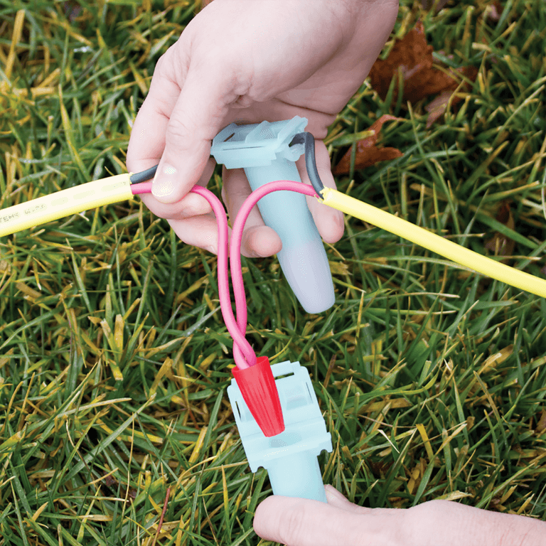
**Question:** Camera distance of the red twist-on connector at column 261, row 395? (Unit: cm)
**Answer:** 30.0cm

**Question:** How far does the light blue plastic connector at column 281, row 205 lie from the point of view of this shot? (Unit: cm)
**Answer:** 34.8cm

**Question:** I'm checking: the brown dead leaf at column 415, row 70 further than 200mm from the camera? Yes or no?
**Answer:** yes

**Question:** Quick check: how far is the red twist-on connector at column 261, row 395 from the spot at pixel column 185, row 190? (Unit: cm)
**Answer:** 9.2cm

